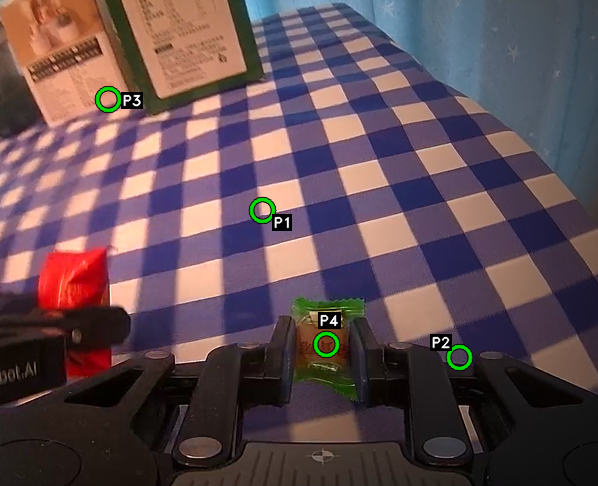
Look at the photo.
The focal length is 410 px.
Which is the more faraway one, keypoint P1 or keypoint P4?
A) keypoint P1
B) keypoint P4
A
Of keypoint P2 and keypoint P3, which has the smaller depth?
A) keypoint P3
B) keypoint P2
B
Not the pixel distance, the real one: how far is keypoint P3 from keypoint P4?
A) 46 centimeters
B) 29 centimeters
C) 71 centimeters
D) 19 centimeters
A
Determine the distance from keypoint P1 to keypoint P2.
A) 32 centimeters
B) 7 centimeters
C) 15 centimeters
C
